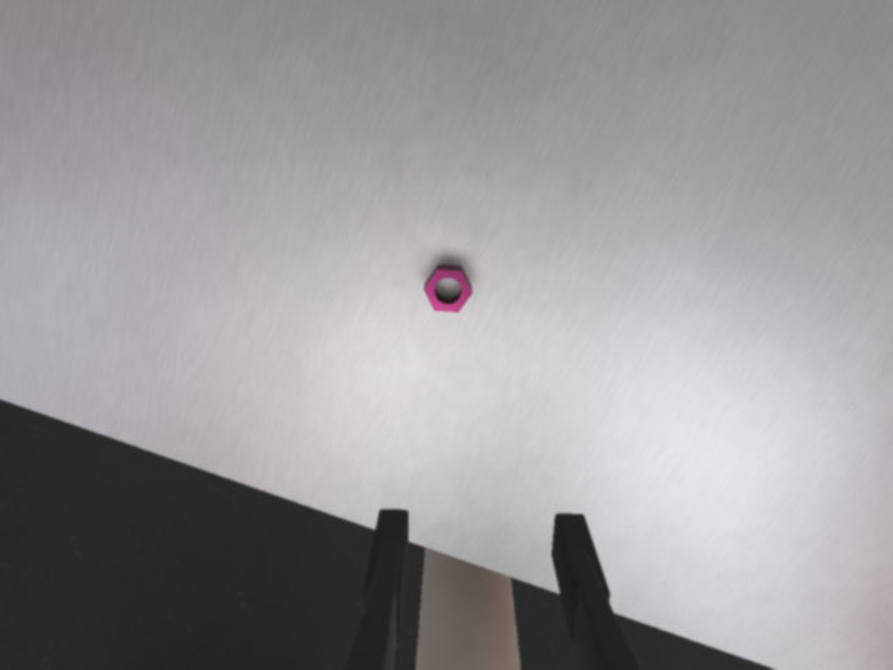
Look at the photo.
In the gripper's own coordinates, how far up or down is the nut from its approach axis? 0.011 m up
Is the point at (x=494, y=208) positioned to the left or right of the gripper in this frame? Right
Measured only along the gripper's pointing direction, how far away from the fingertips is the nut? 0.209 m
Tell me the gap between the fingertips and the point at (x=874, y=126). 0.330 m
Tell me the distance from the camera to the point at (x=360, y=256). 0.370 m
